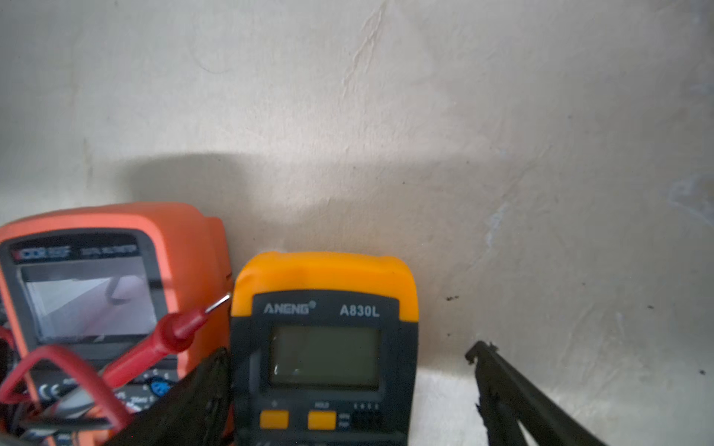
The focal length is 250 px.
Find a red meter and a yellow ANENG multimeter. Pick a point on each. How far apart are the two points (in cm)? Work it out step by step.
Red meter: pixel (100, 268), depth ≈ 9.6 cm
Yellow ANENG multimeter: pixel (325, 310), depth ≈ 9.0 cm
Difference across the image ≈ 8.8 cm
Depth difference = 9.6 − 9.0 = 0.6 cm
Distance = √(difference across the image² + depth difference²) = √(8.8² + 0.6²) = 8.8 cm
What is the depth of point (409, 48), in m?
0.113
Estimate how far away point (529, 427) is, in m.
0.067
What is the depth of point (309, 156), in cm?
12.3
